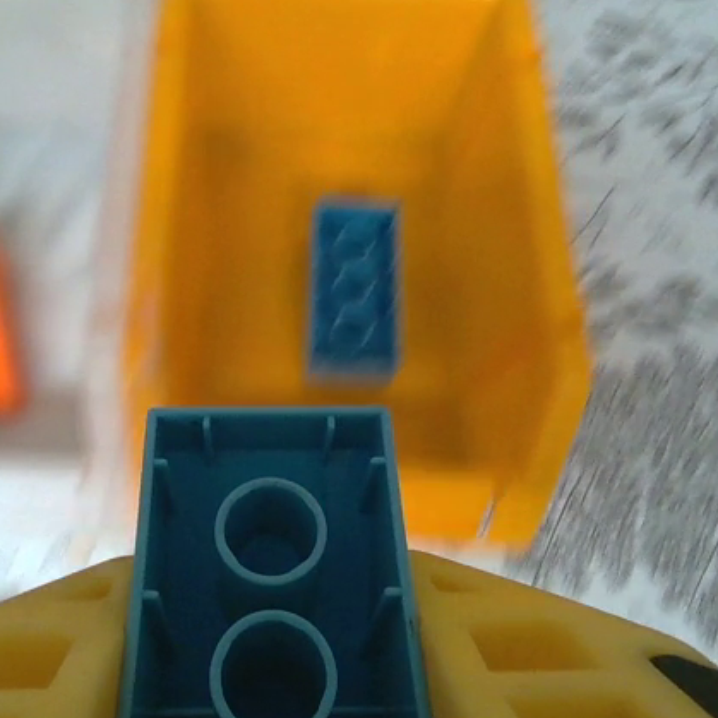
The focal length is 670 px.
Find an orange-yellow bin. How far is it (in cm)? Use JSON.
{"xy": [309, 84], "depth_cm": 25.3}
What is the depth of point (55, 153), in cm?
28.1
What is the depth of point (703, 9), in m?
0.312
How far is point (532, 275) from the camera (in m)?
0.186
